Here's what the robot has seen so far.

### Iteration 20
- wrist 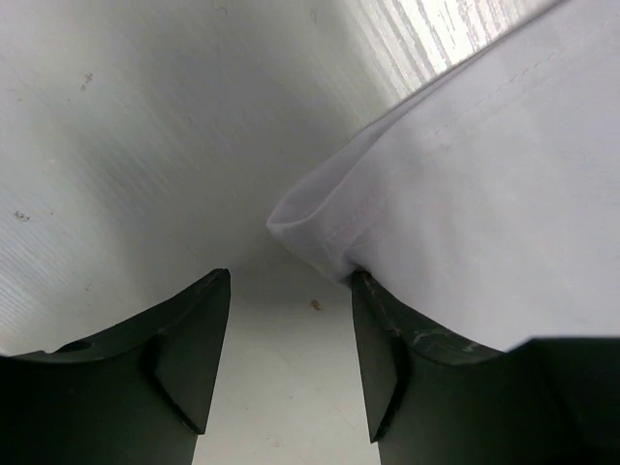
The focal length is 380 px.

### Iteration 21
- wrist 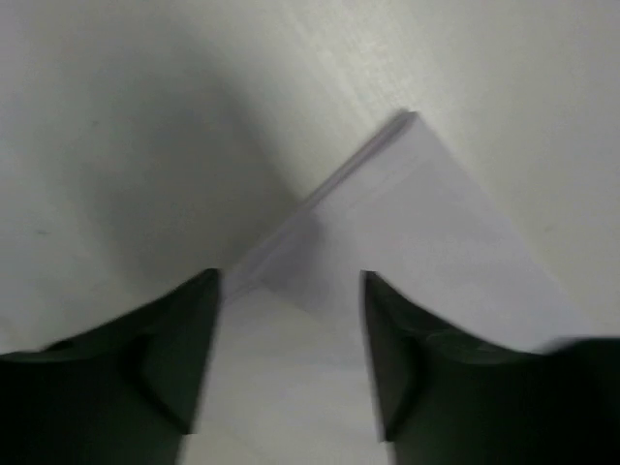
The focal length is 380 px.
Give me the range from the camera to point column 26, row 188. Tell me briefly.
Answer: 7.1 inches from the camera.
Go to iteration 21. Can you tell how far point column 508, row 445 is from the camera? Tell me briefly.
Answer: Maybe 1.8 inches.
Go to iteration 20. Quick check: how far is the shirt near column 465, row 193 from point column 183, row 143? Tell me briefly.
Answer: Close to 3.9 inches.
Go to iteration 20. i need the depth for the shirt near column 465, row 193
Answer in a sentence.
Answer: That's 5.2 inches.
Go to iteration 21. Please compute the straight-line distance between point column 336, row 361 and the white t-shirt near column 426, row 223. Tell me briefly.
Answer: Roughly 4.0 inches in a straight line.
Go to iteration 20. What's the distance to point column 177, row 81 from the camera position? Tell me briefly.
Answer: 4.6 inches from the camera.
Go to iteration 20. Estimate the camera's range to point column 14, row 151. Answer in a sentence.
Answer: I'd estimate 5.2 inches.
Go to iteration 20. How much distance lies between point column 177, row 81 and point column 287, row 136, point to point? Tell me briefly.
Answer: approx 1.5 inches
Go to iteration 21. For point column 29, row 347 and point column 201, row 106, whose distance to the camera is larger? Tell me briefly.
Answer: Looks like point column 29, row 347.
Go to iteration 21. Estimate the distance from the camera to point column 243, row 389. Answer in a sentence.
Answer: It's roughly 9.4 inches from the lens.
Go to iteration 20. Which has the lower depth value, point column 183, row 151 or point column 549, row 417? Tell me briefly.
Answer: Should be point column 549, row 417.
